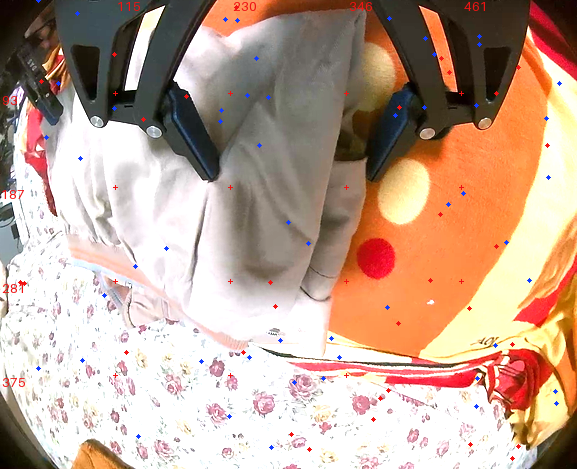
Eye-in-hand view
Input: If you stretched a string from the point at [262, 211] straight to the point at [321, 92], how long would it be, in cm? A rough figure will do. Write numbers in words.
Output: Six centimetres.
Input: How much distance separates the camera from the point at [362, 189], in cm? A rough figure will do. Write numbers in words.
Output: Ten centimetres.
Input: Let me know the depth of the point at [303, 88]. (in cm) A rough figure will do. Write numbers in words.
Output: Eight centimetres.
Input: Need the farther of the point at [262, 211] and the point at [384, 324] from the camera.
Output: The point at [384, 324].
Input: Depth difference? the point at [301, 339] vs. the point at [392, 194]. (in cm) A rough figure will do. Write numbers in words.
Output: Six centimetres.
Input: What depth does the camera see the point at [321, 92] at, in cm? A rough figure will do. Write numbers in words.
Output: Eight centimetres.
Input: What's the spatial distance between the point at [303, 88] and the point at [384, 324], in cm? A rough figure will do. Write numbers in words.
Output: Nineteen centimetres.
